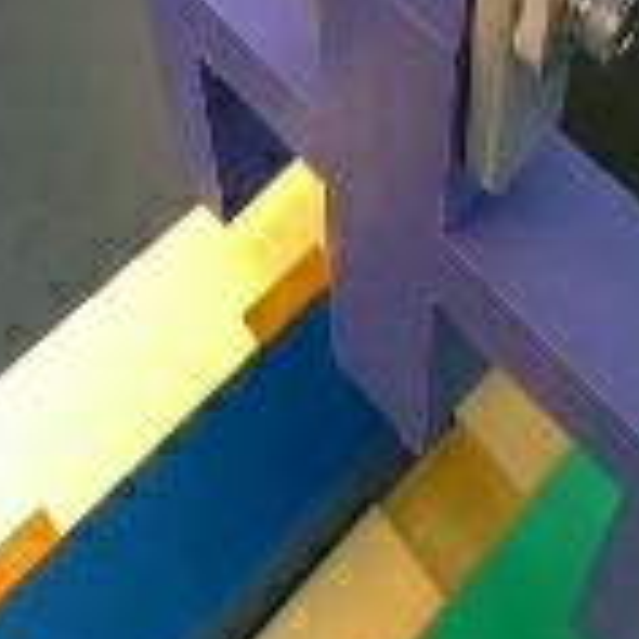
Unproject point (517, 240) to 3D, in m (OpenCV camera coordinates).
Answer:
(0.035, -0.011, 0.148)

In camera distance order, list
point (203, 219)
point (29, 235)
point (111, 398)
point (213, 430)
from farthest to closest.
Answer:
point (29, 235) > point (203, 219) > point (111, 398) > point (213, 430)

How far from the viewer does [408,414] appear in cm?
19.8

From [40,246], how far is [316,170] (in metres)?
0.207

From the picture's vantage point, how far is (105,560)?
21.1 cm

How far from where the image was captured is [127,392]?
0.260 meters

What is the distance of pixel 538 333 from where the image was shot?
140 millimetres

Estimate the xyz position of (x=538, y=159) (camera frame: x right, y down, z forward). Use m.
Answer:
(0.041, -0.023, 0.155)

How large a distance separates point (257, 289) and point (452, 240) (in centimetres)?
13.1

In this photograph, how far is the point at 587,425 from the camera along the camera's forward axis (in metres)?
0.142

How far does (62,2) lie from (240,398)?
0.241 metres

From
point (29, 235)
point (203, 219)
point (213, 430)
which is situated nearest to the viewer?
point (213, 430)

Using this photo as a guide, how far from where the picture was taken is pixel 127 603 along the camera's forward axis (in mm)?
206

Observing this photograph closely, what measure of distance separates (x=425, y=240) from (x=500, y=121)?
0.033m

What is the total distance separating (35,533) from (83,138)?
16.2cm

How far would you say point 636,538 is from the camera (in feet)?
0.487

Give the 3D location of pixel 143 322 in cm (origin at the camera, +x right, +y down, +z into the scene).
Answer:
(-5.4, 0.0, 26.9)

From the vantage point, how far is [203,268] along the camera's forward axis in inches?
10.87

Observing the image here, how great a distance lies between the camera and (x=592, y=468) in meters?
0.215

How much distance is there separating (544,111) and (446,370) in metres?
0.066

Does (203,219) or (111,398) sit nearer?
(111,398)

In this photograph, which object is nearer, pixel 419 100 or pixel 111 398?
pixel 419 100

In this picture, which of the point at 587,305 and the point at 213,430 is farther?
the point at 213,430
